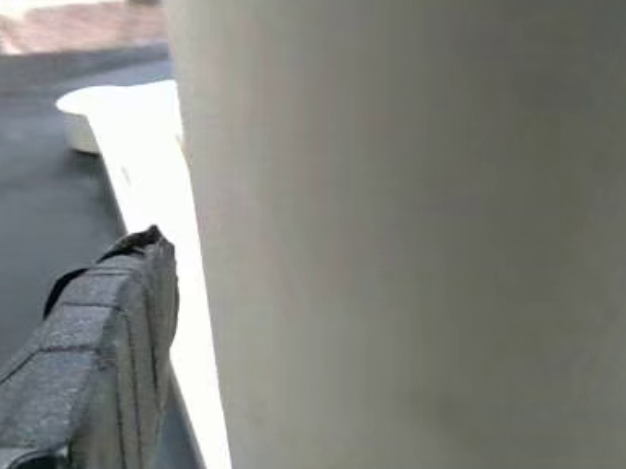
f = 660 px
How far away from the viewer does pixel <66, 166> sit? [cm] Somewhere near 49.2 centimetres.
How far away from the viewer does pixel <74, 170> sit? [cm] Somewhere near 48.5 centimetres.
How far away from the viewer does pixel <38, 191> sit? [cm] Somewhere near 46.0 centimetres.
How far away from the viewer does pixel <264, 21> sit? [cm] Somewhere near 5.1 centimetres.
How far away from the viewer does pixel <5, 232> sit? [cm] Somewhere near 41.4 centimetres.
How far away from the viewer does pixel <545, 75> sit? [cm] Somewhere near 4.5 centimetres.
